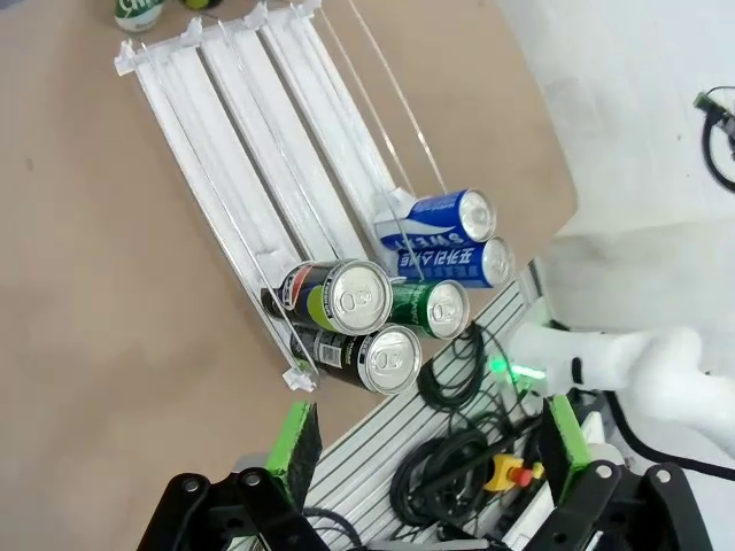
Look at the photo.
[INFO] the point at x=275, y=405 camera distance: 40.9 cm
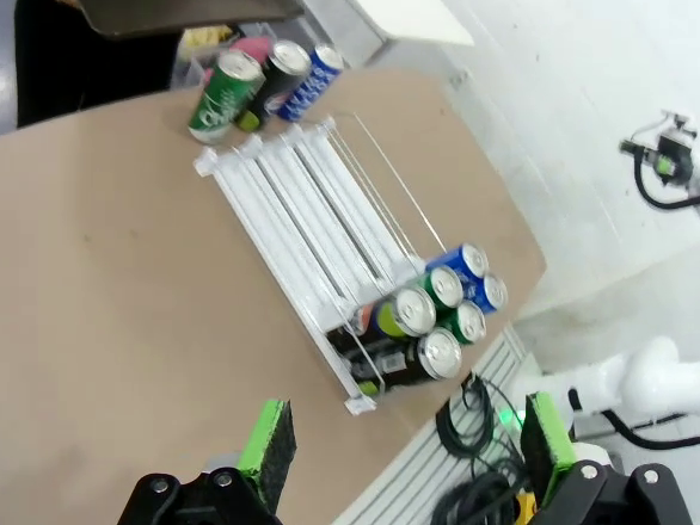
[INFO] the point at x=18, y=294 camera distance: 34.4 cm
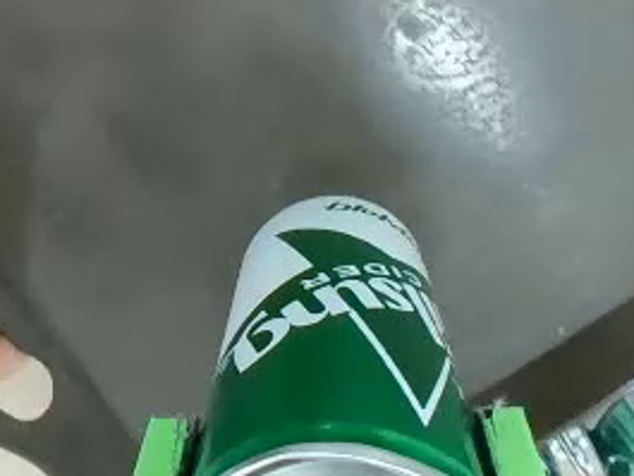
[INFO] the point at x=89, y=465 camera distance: 31.9 cm
